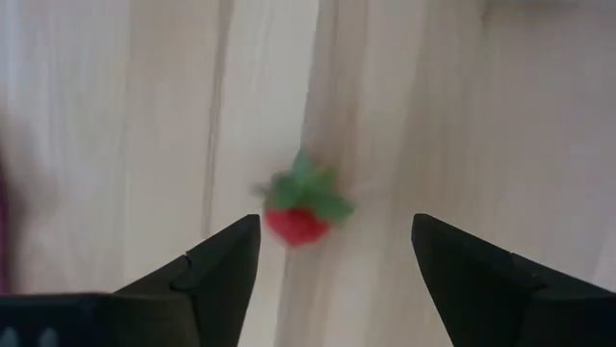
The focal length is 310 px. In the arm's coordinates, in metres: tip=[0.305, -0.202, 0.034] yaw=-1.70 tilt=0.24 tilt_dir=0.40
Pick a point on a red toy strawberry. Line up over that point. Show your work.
Red toy strawberry: pixel (306, 207)
Spot straight below the gripper: (342, 203)
Gap right in the image ≈ -0.017 m
Gap up in the image ≈ -0.001 m
Image right, in the arm's axes = (cos(yaw), sin(yaw)) = (cos(-1.70), sin(-1.70)) = (-0.129, -0.992)
Image up, in the arm's axes = (-sin(yaw), cos(yaw)) = (0.992, -0.129)
Move = gap right * image right + gap up * image up = -0.017 * (-0.129, -0.992) + (-0.001) * (0.992, -0.129) = (0.001, 0.017) m
New position = tip + move = (0.305, -0.202) + (0.001, 0.017) = (0.306, -0.185) m
Length of the move = sqrt(0.001^2 + 0.017^2) = 0.017 m
Lined up before moving (within 0.02 m)? 0.017 < 0.02, so yes
